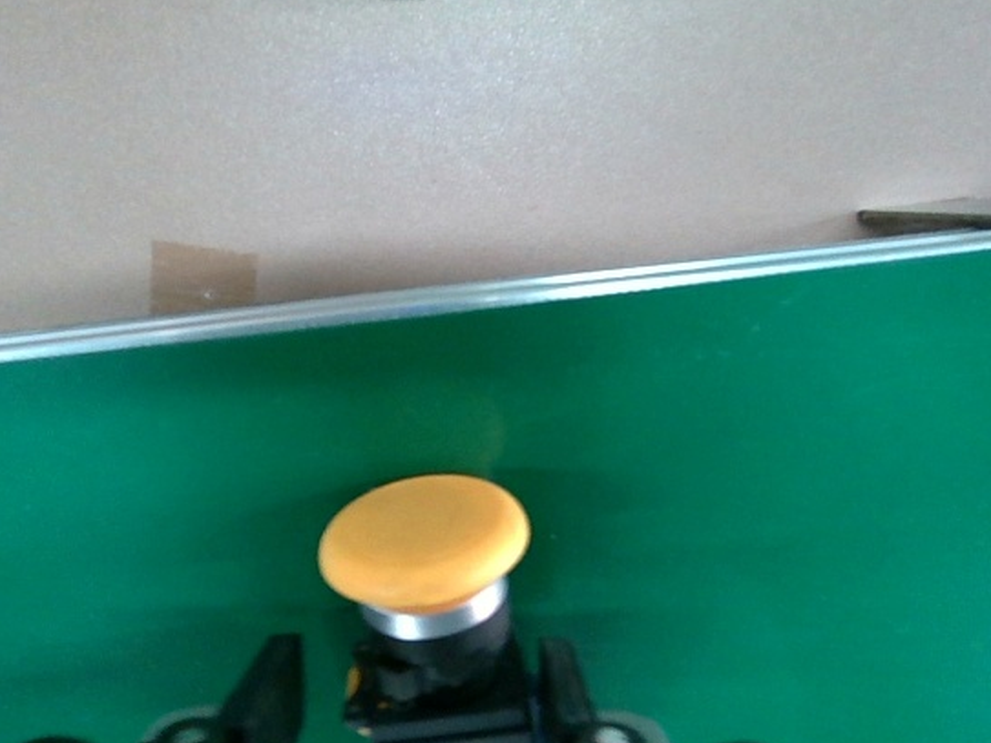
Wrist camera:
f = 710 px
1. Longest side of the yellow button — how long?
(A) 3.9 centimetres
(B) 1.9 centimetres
(A) 3.9 centimetres
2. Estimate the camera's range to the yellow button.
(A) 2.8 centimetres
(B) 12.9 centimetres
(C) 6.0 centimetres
(B) 12.9 centimetres
